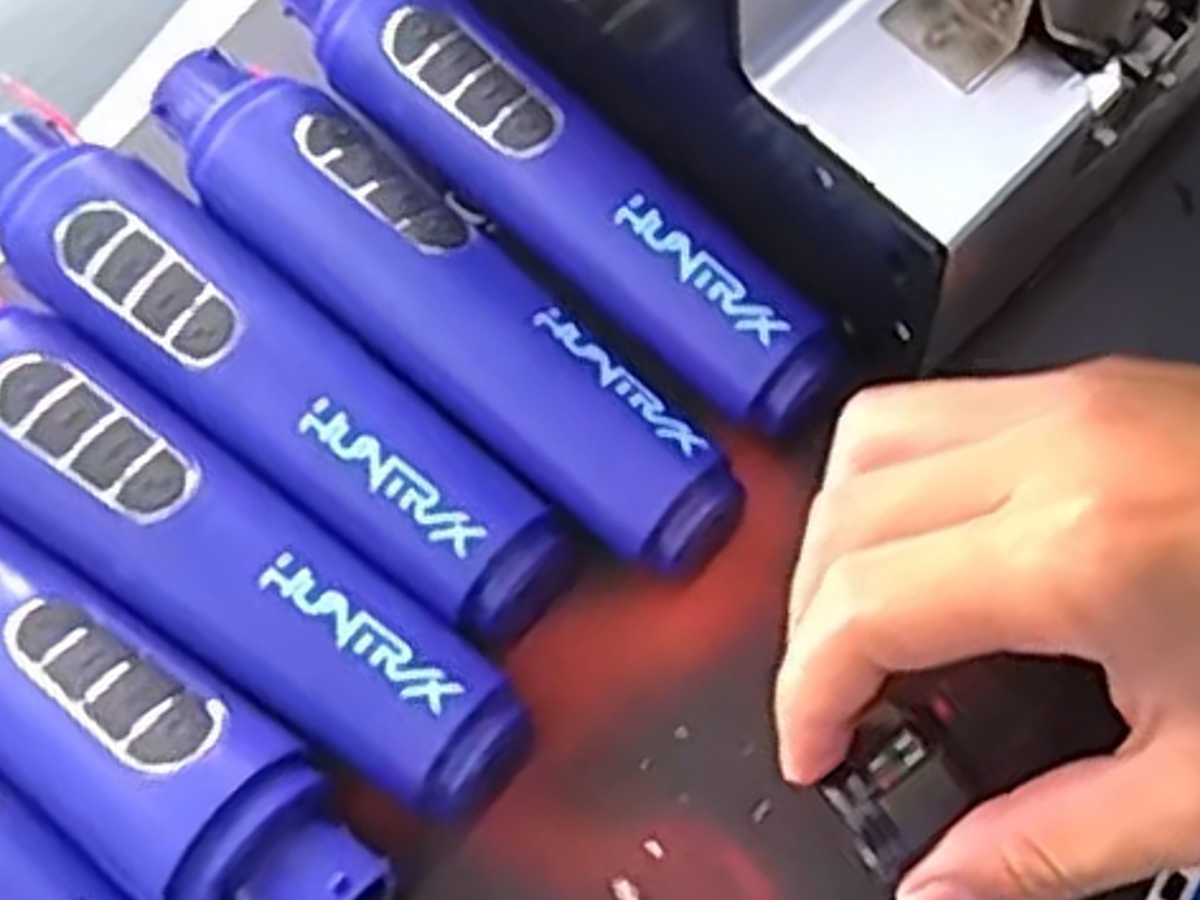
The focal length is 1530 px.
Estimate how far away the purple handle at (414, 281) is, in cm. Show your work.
Edges: (172, 69), (724, 541)
Physical size ≈ 17.0 cm
Apparent size = √((724 − 172)² + (541 − 69)²) = 726 px
Distance = focal length × physical size ÷ apparent size = 1530 × 17.0 ÷ 726 = 35.8 cm
